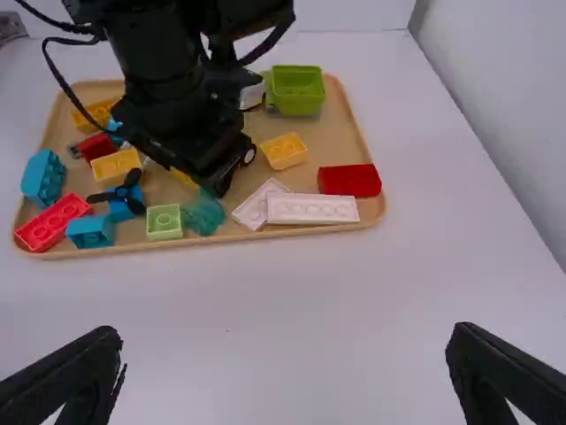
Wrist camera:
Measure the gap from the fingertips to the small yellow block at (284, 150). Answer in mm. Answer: 323 mm.
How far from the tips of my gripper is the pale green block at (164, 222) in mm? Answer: 272 mm.
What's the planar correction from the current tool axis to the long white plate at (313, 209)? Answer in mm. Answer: Right 28 mm and down 78 mm.
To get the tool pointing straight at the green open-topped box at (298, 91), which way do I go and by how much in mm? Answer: Right 16 mm and up 21 mm.
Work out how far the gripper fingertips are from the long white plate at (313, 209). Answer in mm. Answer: 270 mm.
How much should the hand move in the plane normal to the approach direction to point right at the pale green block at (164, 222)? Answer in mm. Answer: Left 119 mm and down 80 mm.
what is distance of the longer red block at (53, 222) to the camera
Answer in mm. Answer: 339 mm.
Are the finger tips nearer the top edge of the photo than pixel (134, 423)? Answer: Yes.
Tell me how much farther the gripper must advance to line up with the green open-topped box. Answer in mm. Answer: 419 mm.
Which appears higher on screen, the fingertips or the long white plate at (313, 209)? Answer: The long white plate at (313, 209).
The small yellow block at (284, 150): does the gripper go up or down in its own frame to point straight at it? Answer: Down.
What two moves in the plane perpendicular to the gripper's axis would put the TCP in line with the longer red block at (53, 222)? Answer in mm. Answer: Left 229 mm and down 81 mm.
